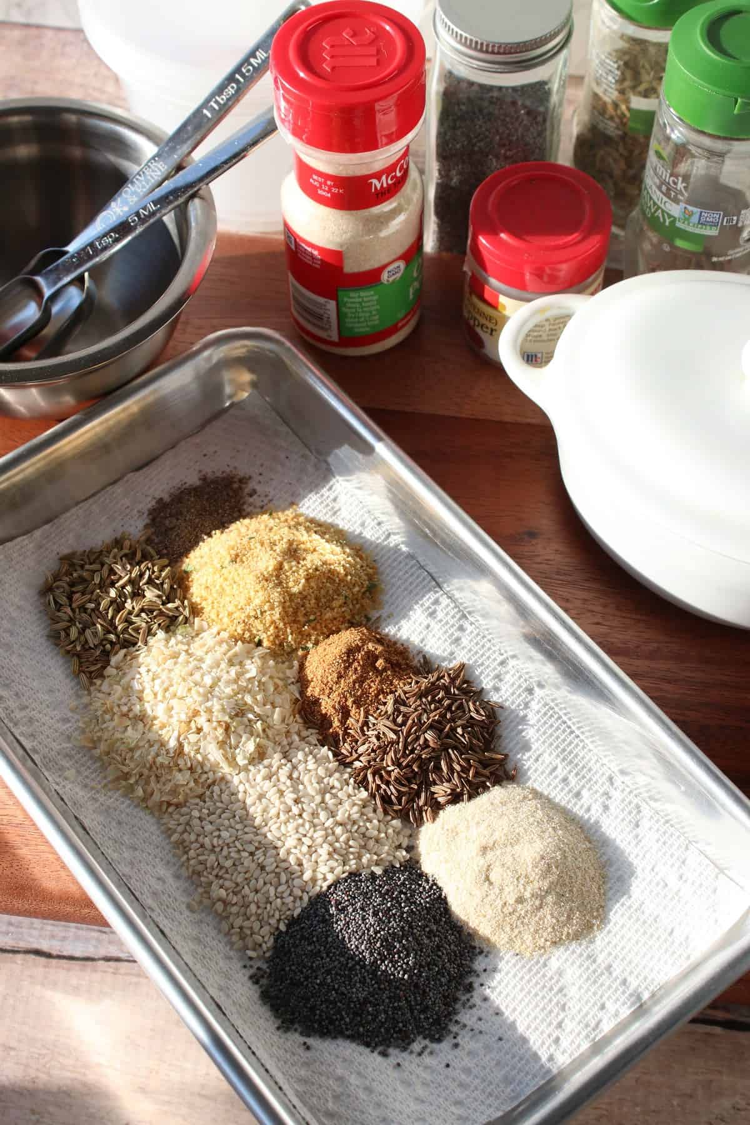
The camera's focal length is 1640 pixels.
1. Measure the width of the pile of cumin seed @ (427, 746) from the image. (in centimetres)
5.0
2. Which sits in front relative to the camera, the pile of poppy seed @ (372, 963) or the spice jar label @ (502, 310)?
pile of poppy seed
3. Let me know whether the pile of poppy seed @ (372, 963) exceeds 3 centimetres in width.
Yes.
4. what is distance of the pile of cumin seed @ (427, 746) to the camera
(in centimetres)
51.3
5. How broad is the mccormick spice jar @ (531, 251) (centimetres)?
4.7
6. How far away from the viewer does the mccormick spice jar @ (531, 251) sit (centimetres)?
54.1
